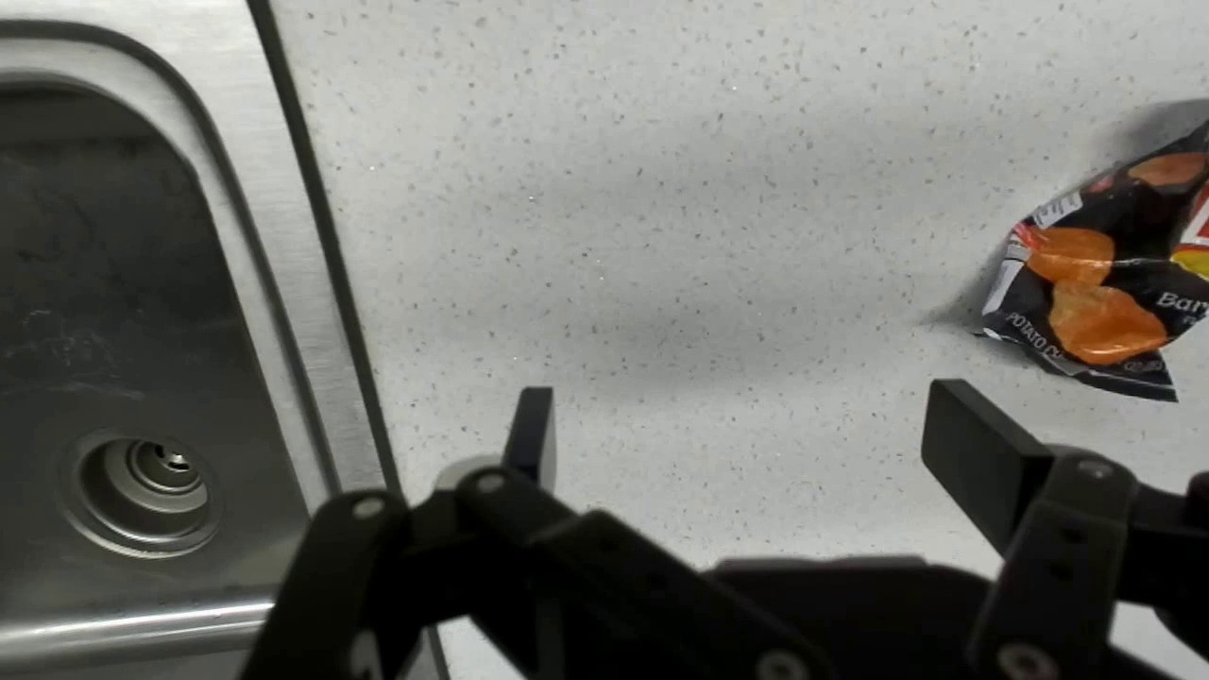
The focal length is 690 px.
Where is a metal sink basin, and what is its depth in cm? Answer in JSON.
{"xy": [186, 390], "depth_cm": 46.4}
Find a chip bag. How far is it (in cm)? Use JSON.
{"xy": [1101, 284], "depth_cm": 30.3}
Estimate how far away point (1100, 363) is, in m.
0.284
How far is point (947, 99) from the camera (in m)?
0.291
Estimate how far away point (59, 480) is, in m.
0.492
